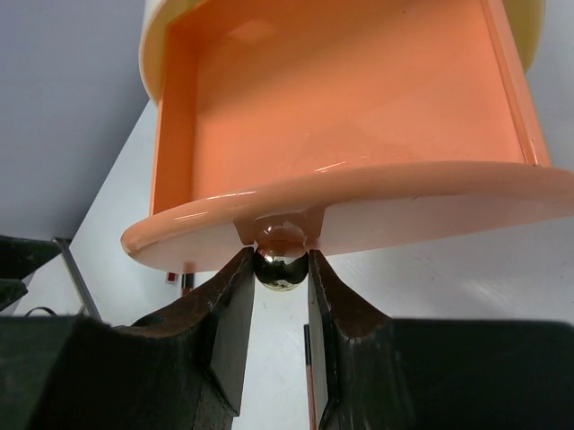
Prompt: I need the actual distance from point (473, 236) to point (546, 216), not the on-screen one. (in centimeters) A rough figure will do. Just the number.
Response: 18

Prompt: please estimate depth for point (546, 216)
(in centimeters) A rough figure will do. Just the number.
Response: 12

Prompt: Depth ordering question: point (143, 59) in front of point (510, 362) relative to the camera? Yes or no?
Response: no

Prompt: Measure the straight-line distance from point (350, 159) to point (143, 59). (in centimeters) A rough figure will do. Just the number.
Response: 13

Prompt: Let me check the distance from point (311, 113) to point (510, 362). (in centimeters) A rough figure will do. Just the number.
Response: 17

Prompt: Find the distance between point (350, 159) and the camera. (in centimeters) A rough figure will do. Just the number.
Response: 17

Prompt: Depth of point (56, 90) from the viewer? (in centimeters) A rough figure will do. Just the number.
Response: 57

